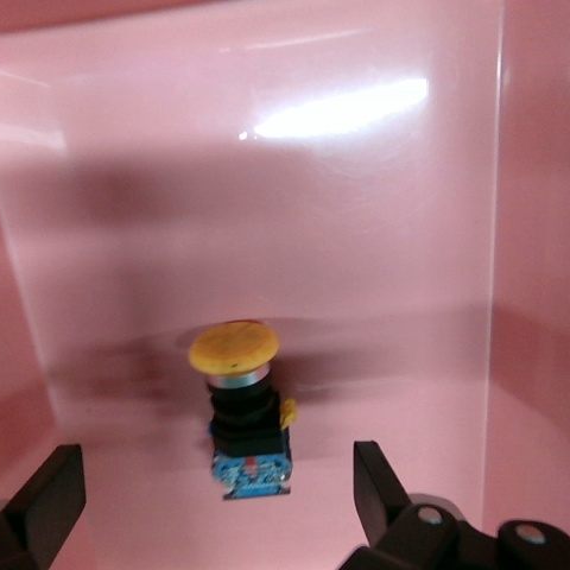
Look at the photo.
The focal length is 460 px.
<question>Give the distance from the end effector fingertips to the button near (240,403). Answer in a sentence.</question>
<answer>Right now, the button near (240,403) is 3.4 centimetres from the gripper tips.</answer>
